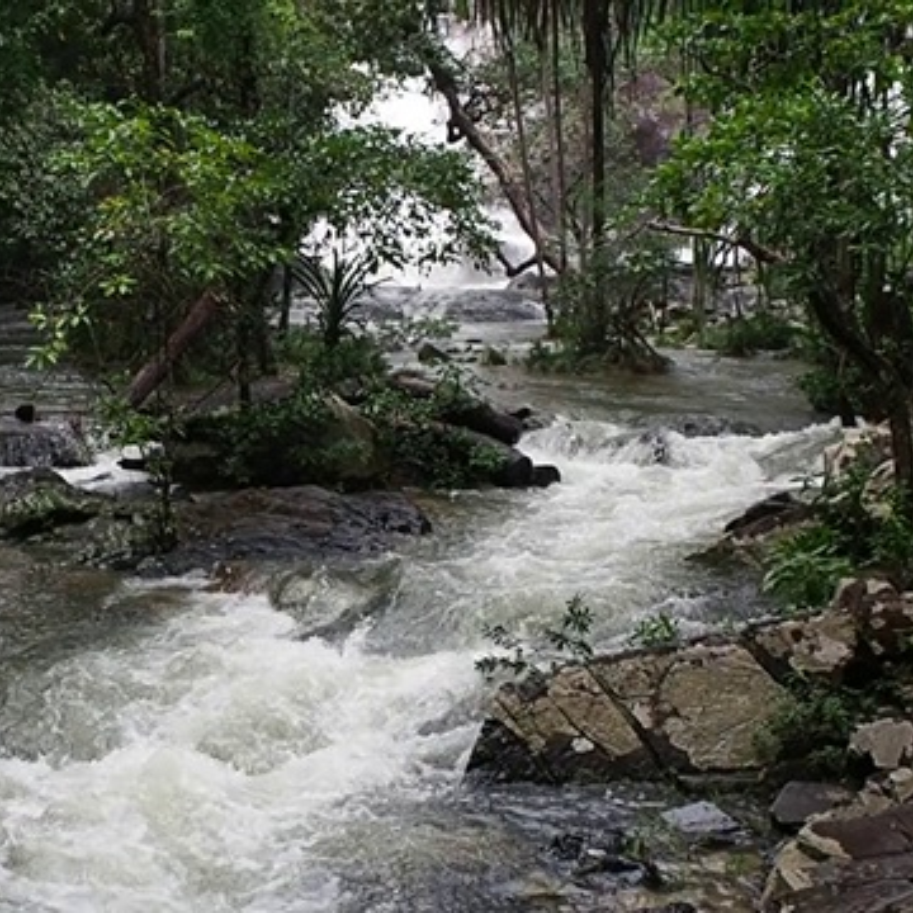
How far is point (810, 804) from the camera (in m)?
5.42
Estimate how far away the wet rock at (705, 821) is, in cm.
546.1
